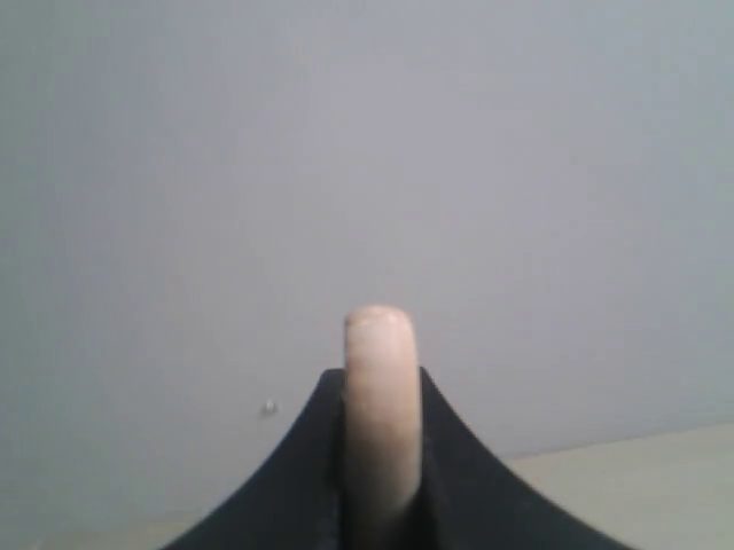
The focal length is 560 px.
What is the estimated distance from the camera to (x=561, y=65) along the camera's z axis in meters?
0.481

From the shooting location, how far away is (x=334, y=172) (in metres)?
0.596

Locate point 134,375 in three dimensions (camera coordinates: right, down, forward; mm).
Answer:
(-313, 167, 775)

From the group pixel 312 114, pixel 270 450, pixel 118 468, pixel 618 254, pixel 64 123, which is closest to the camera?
pixel 618 254

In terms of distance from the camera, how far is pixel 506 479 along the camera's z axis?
79 millimetres

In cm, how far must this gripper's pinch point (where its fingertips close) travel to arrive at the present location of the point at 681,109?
45.2

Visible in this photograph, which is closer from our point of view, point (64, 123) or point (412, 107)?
point (412, 107)

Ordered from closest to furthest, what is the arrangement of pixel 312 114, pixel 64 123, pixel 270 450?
pixel 312 114
pixel 64 123
pixel 270 450

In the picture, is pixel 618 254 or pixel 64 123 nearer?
pixel 618 254

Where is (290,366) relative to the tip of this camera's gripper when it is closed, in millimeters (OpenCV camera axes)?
(-92, 106, 575)

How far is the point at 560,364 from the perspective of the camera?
586mm

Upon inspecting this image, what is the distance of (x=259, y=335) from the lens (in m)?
0.695

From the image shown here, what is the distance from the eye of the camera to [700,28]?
0.436 metres

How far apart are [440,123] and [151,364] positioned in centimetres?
50.1

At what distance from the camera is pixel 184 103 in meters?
0.625

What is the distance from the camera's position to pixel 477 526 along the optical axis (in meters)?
0.067

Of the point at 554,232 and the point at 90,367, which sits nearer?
the point at 554,232

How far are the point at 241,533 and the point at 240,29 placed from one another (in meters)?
0.582

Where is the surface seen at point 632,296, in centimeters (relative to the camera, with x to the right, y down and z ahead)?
(25.5, 4.2, 54.2)

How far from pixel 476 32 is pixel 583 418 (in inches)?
15.85

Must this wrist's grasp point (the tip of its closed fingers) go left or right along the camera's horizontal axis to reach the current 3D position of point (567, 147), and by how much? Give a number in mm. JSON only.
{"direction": "right", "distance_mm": 180}

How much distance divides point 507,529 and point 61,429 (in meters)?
0.946

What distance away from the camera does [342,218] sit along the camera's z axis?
611 mm

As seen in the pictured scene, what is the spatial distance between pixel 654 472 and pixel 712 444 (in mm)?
63

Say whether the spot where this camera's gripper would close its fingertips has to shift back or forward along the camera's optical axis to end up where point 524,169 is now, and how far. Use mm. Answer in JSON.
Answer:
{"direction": "forward", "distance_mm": 410}

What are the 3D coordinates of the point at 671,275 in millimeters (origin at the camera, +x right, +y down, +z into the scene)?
(282, 21, 525)
